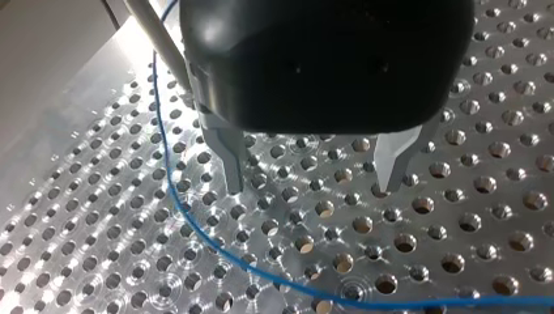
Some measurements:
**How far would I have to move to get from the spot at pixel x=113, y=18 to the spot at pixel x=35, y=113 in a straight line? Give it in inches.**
~4.7in.

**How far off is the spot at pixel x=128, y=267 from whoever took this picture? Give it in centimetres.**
~20.5cm.

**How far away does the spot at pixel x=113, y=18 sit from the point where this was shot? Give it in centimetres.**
~36.5cm.

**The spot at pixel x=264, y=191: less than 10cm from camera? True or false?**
False.

